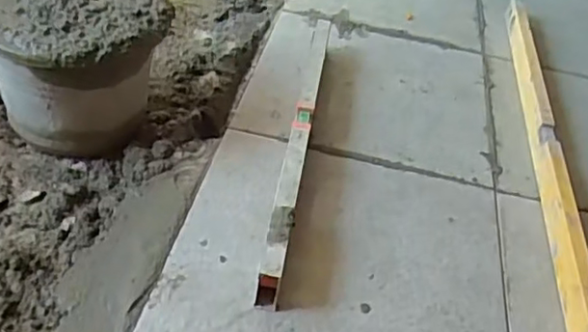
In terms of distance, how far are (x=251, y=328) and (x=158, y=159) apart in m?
0.296

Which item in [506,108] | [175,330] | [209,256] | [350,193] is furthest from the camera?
[506,108]

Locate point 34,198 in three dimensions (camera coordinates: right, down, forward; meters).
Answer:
(-0.337, 0.042, 0.812)

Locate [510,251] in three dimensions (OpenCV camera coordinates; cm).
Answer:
(28.1, 11.1, 81.2)

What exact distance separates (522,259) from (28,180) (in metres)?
0.661

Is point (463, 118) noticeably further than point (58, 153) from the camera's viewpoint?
Yes

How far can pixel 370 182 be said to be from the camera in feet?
2.879

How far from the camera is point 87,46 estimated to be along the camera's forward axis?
2.457 feet

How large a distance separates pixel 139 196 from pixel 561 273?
53.7 centimetres

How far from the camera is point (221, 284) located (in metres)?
0.706

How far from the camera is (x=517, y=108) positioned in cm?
107.3

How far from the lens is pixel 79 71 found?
73.9cm

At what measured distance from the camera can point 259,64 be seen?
1085 millimetres

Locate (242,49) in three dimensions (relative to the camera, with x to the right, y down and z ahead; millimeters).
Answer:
(-91, -205, 1104)

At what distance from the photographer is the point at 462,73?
1.138 metres

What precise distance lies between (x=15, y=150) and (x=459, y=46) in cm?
82.4

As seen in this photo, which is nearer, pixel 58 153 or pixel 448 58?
pixel 58 153

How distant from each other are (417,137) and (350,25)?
0.363 m

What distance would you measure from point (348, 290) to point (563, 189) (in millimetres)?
346

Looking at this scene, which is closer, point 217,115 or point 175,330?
point 175,330

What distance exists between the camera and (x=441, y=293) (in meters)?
0.742

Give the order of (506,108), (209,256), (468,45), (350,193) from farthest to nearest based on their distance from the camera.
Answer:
(468,45) > (506,108) > (350,193) > (209,256)

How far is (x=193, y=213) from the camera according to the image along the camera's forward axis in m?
0.784
